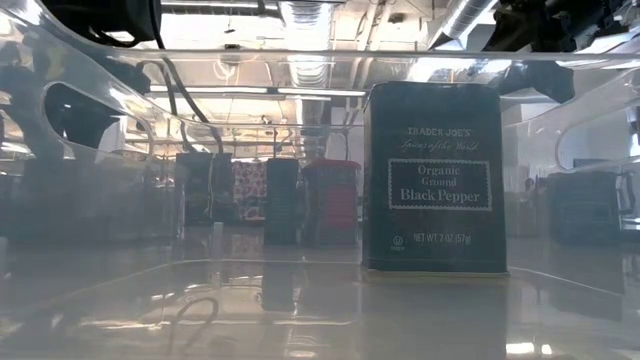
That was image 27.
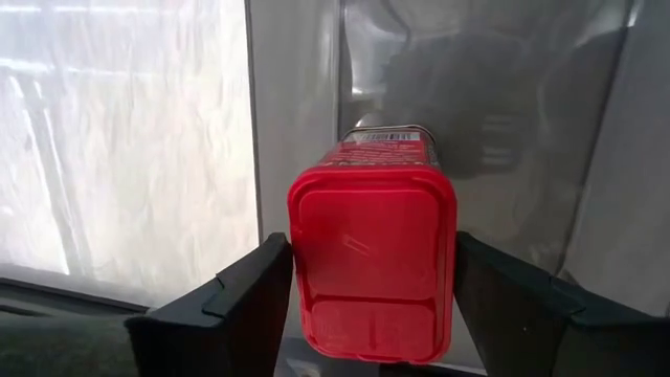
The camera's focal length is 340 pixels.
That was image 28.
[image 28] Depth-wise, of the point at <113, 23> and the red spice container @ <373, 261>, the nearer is the red spice container @ <373, 261>.
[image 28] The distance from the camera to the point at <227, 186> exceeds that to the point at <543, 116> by 1.5 in.
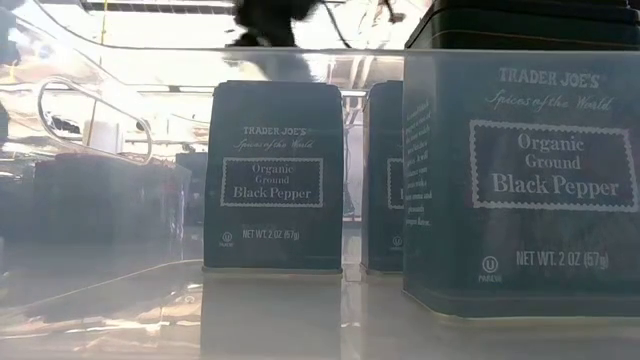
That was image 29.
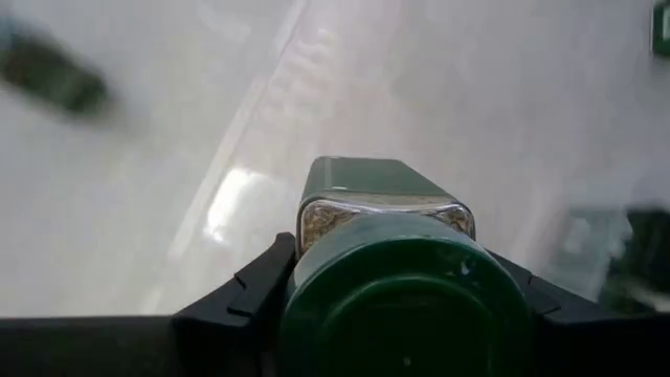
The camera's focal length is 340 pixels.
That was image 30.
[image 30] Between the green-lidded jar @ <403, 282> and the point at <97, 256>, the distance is 11.3 in.
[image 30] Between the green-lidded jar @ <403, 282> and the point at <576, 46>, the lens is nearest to the green-lidded jar @ <403, 282>.
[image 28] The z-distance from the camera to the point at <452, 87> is 6.2 in.
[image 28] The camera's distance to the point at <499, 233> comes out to 6.9 in.
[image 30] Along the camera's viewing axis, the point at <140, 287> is 10.4 in out.
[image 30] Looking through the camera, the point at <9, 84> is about 8.6 in away.
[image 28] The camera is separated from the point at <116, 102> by 7.4 in.
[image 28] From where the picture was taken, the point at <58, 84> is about 7.5 in away.
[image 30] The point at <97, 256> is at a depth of 10.3 in.
